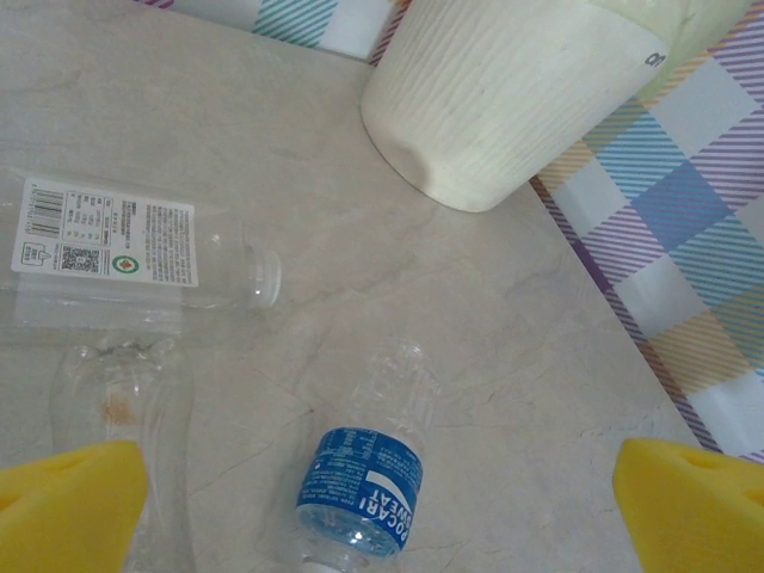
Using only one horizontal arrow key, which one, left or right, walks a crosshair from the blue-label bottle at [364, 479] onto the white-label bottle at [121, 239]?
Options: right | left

left

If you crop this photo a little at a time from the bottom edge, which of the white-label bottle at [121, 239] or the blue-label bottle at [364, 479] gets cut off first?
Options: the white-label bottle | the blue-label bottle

the blue-label bottle

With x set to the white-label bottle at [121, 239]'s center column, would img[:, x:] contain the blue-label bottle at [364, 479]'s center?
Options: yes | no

yes

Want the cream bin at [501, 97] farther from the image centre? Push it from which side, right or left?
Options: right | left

left

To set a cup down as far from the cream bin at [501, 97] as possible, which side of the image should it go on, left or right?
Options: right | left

left

